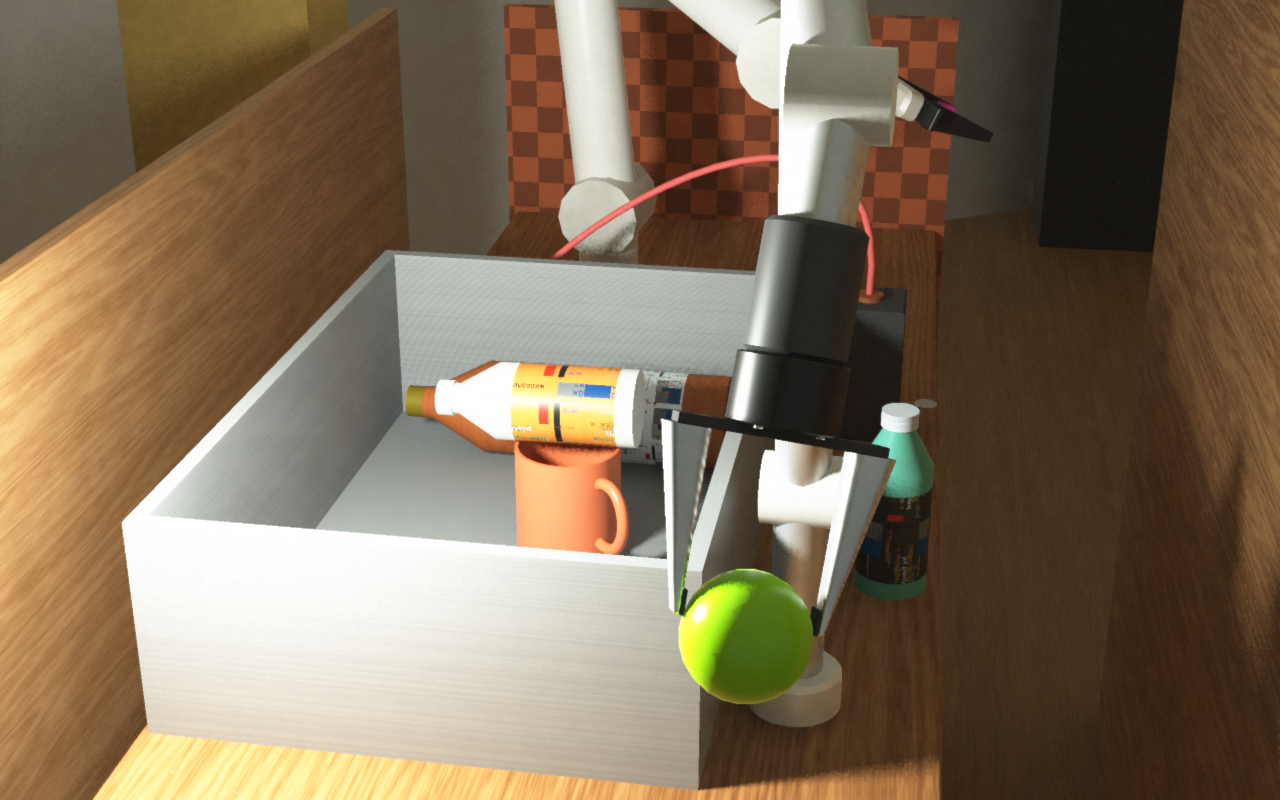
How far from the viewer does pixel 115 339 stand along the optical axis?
157.9 centimetres

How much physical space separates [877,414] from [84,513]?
74.4 centimetres

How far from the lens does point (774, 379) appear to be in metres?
0.929

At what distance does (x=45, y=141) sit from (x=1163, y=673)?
8.886 ft

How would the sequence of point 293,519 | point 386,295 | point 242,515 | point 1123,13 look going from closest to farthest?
point 242,515, point 293,519, point 386,295, point 1123,13

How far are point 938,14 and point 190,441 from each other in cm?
332.6

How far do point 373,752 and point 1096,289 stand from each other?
345.0 centimetres

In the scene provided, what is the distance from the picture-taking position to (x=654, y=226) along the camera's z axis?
7.845 ft

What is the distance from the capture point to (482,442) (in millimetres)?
1684

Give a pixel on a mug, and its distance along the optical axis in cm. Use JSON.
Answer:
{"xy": [570, 498], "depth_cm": 146.8}

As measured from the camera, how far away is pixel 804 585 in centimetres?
125.5

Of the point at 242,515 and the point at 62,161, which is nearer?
the point at 242,515

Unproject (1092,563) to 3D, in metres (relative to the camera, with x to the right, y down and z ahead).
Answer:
(0.787, 0.284, 3.094)

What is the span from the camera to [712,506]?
4.066 ft

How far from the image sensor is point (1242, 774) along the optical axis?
161.6 cm

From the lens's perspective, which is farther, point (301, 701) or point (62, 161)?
point (62, 161)

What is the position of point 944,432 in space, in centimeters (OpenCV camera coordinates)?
(61.7, 6.6, 360.4)

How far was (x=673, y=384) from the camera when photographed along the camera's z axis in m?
1.653
